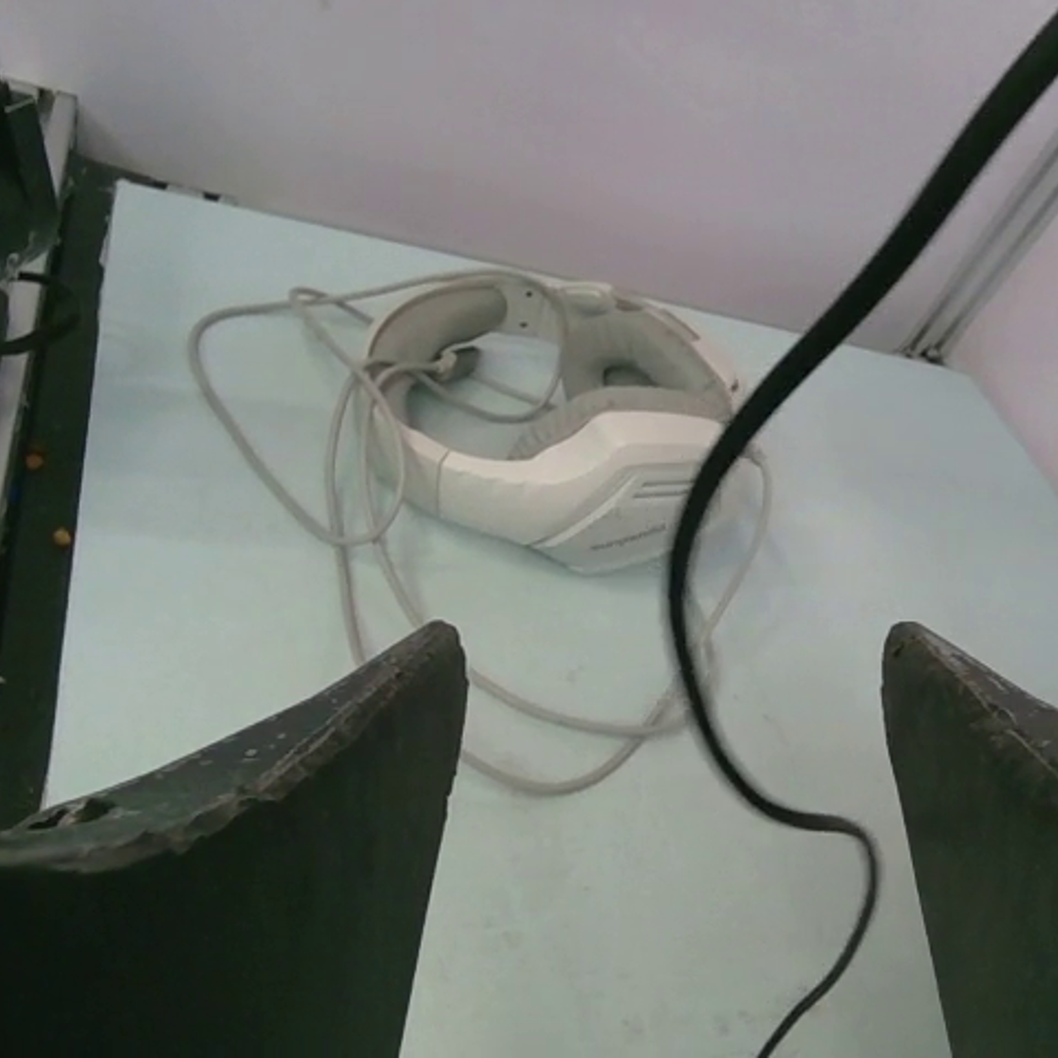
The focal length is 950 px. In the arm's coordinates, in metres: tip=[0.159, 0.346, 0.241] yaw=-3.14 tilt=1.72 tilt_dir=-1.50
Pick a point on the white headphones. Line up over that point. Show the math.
White headphones: at (578, 497)
Spot straight below the gripper: below the picture
Offset right in the picture ≈ 0.027 m
Offset up in the picture ≈ 0.236 m
Picture right, in the arm's axes = (cos(yaw), sin(yaw)) = (cos(-3.14), sin(-3.14)) = (-1.000, -0.002)
Picture up, in the arm's axes = (-sin(yaw), cos(yaw)) = (0.002, -1.000)
Move = offset right × picture right + offset up × picture up = 0.027 × (-1.000, -0.002) + 0.236 × (0.002, -1.000) = (-0.027, -0.236) m
New position = tip + move = (0.159, 0.346) + (-0.027, -0.236) = (0.132, 0.110) m
Distance to move = √((-0.027)² + (-0.236)²) = 0.238 m
Lined up to begin with (within 0.02 m)? 0.238 ≥ 0.02, so no
